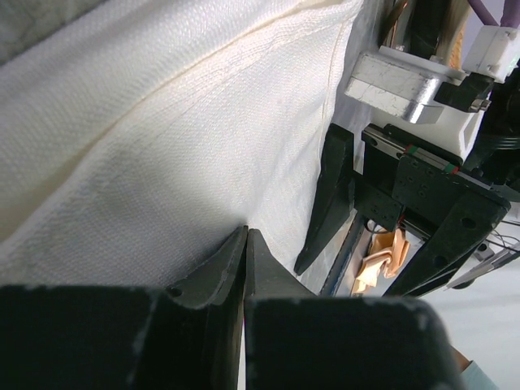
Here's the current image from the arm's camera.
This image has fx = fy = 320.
What is the Euclidean distance from the gripper fingertips to the cloth seen at x=165, y=123?
A: 0.141 meters
B: 0.075 meters
C: 0.040 meters
Answer:
B
